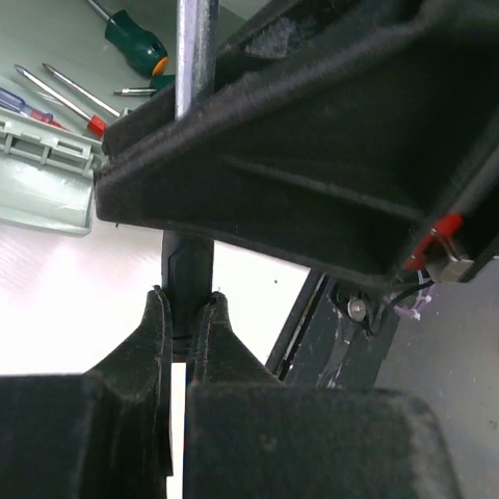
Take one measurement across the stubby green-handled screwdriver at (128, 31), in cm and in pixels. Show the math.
Actual span ≈ 2.7 cm
Edges: (115, 45), (136, 24)
Span in pixels = sqrt((136 - 115)^2 + (45 - 24)^2) = 30 px
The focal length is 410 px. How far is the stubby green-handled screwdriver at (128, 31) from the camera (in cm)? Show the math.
Distance from the camera = focal length * actual span / span in pixels = 410 * 2.7 / 30 = 36.9 cm
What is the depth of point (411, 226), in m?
0.094
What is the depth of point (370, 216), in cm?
9.9
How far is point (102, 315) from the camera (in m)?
0.335
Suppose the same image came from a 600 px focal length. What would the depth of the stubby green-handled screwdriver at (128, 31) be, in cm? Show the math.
Distance from the camera = focal length * actual span / span in pixels = 600 * 2.7 / 30 = 54.0 cm
